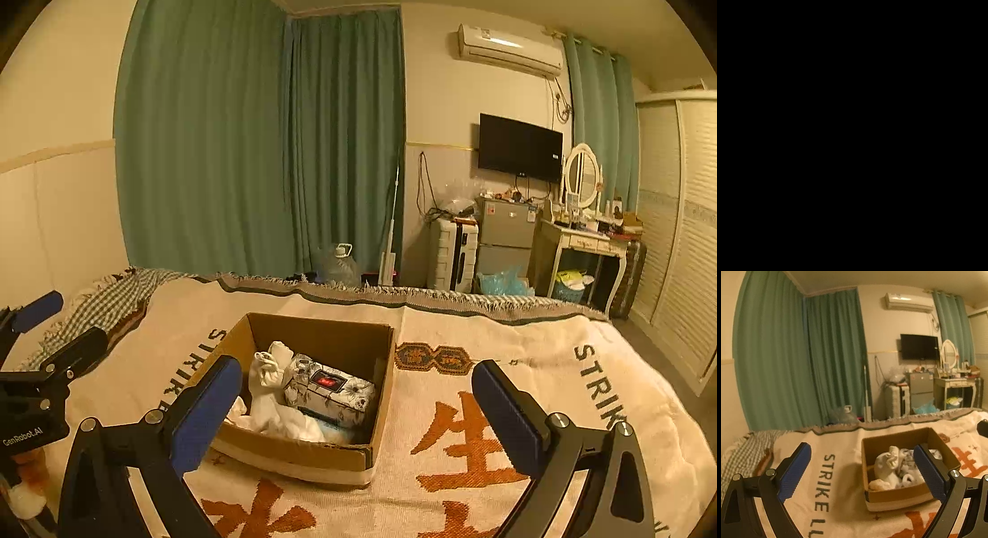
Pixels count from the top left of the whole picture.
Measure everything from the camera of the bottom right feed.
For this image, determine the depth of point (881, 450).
around 38.9 cm
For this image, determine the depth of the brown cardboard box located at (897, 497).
around 21.0 cm
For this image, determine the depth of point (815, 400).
around 221.3 cm
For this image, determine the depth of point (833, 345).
around 206.5 cm
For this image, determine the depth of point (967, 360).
around 186.3 cm
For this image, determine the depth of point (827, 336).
around 203.7 cm
